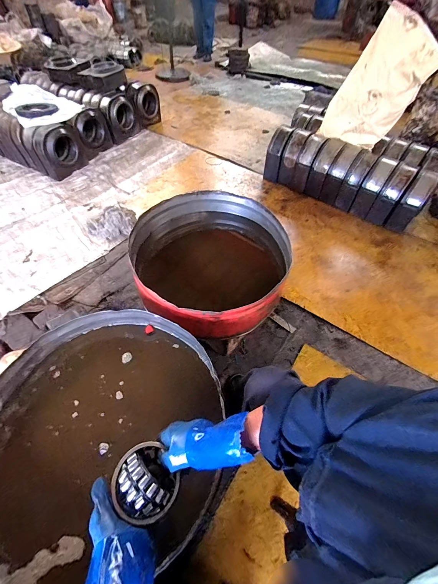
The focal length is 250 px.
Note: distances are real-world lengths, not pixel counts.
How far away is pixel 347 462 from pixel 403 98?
59.86 inches

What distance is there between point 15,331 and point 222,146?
1.657 m

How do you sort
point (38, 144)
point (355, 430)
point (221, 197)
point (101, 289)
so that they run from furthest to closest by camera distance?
point (38, 144), point (101, 289), point (221, 197), point (355, 430)

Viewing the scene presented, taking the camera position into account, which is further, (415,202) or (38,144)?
(38,144)

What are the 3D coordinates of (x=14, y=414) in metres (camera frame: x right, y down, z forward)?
(-0.516, 0.308, 0.643)

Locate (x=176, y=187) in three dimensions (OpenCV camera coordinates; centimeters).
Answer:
(-26.4, -64.2, 157.0)

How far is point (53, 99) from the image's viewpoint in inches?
66.48

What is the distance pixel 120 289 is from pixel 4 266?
60.6cm

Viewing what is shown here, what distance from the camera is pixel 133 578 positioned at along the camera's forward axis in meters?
0.346

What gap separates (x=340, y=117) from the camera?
1.325 m

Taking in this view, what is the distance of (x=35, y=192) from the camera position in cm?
156.3

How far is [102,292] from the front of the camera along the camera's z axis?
1.131 metres

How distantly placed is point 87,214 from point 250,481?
149.7cm

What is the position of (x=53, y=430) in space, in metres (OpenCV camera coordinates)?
(-0.384, 0.321, 0.590)

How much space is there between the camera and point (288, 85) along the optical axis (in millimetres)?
2263

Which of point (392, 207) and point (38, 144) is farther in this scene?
point (38, 144)

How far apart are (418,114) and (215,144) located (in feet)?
4.069

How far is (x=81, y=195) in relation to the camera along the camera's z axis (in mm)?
1548

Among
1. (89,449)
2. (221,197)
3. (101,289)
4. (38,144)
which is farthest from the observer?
(38,144)

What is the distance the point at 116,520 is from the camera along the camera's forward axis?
1.316ft

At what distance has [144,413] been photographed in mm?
632

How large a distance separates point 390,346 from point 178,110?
2.428 meters

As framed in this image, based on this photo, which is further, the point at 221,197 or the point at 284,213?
the point at 284,213
